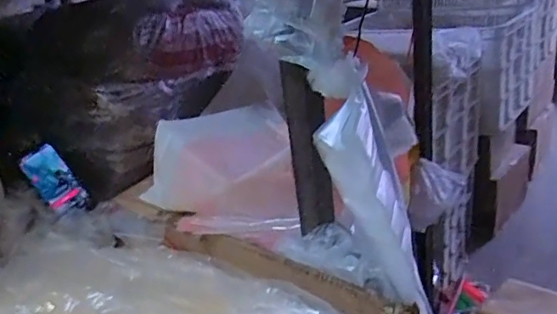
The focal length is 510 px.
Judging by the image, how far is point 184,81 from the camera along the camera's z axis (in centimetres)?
110.9

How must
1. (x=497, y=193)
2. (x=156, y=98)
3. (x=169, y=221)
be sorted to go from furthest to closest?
(x=497, y=193) > (x=156, y=98) > (x=169, y=221)

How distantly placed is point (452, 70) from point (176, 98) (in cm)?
62.0

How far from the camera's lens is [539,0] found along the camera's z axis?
164.7 centimetres

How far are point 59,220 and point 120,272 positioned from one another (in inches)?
9.48

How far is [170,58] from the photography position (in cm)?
105.8

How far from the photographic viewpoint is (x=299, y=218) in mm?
704

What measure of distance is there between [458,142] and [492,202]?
430 millimetres

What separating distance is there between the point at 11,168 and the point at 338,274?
0.643 meters

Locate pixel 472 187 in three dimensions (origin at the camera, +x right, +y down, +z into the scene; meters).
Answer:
(0.564, 0.088, 1.461)

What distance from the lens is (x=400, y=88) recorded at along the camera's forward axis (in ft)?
3.455

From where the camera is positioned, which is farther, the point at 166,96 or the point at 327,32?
the point at 166,96

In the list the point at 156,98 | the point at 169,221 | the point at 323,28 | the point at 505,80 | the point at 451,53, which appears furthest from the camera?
the point at 505,80

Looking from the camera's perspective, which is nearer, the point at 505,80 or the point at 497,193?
the point at 505,80

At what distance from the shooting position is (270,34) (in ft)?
1.732

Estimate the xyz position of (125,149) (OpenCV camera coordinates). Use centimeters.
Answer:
(-31.2, -1.5, 103.5)

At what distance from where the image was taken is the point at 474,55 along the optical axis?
124.8cm

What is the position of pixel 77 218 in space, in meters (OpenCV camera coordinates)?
(-0.375, 0.115, 0.954)

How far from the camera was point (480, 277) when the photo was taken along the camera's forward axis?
1.483 m

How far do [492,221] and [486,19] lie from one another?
0.663m

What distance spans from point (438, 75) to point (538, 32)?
872 mm

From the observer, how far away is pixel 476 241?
5.444ft

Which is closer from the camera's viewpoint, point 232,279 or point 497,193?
point 232,279
